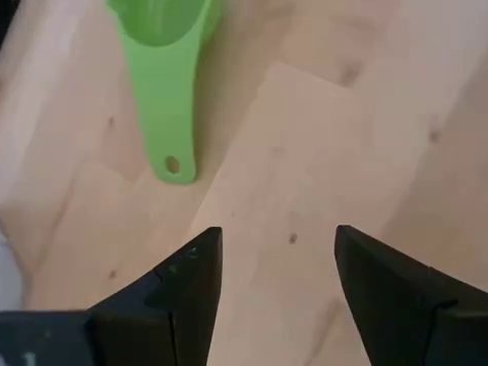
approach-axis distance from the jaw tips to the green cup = 98 millimeters
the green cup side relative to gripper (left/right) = left
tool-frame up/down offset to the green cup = up 76 millimeters
